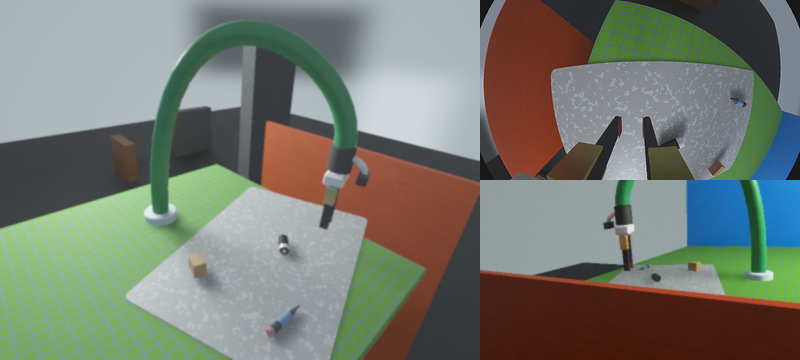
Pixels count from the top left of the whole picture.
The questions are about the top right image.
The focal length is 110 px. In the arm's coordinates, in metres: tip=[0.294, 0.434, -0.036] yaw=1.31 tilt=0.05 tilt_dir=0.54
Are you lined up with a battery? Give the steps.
Battery: pixel (674, 142)
Spot straight below the gripper: (633, 111)
Error right in the picture ≈ 0.080 m
Error up in the picture ≈ -0.063 m
Picture right, in the arm's axes = (cos(yaw), sin(yaw)) = (cos(1.31), sin(1.31)) = (0.258, 0.966)
Picture up, in the arm's axes = (-sin(yaw), cos(yaw)) = (-0.966, 0.258)
Move = error right × picture right + error up × picture up = 0.080 × (0.258, 0.966) + (-0.063) × (-0.966, 0.258) = (0.081, 0.061) m
Target = tip + move = (0.294, 0.434) + (0.081, 0.061) = (0.375, 0.495) m
Distance to move = √(0.081² + 0.061²) = 0.101 m
Lined up (within 0.02 m)? 0.101 ≥ 0.02, so no
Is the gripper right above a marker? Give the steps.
Marker: pixel (739, 102)
Spot straight below the gripper: (633, 111)
Error right in the picture ≈ 0.270 m
Error up in the picture ≈ 0.008 m
Picture right, in the arm's axes = (cos(yaw), sin(yaw)) = (cos(1.31), sin(1.31)) = (0.258, 0.966)
Picture up, in the arm's axes = (-sin(yaw), cos(yaw)) = (-0.966, 0.258)
Move = error right × picture right + error up × picture up = 0.270 × (0.258, 0.966) + 0.008 × (-0.966, 0.258) = (0.062, 0.263) m
Target = tip + move = (0.294, 0.434) + (0.062, 0.263) = (0.356, 0.697) m
Distance to move = √(0.062² + 0.263²) = 0.270 m
Lined up (within 0.02 m)? 0.270 ≥ 0.02, so no
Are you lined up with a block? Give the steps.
Block: pixel (716, 168)
Spot straight below the gripper: (633, 111)
Error right in the picture ≈ 0.246 m
Error up in the picture ≈ -0.199 m
Picture right, in the arm's axes = (cos(yaw), sin(yaw)) = (cos(1.31), sin(1.31)) = (0.258, 0.966)
Picture up, in the arm's axes = (-sin(yaw), cos(yaw)) = (-0.966, 0.258)
Move = error right × picture right + error up × picture up = 0.246 × (0.258, 0.966) + (-0.199) × (-0.966, 0.258) = (0.256, 0.186) m
Target = tip + move = (0.294, 0.434) + (0.256, 0.186) = (0.550, 0.620) m
Distance to move = √(0.256² + 0.186²) = 0.316 m
Lined up (within 0.02 m)? 0.316 ≥ 0.02, so no
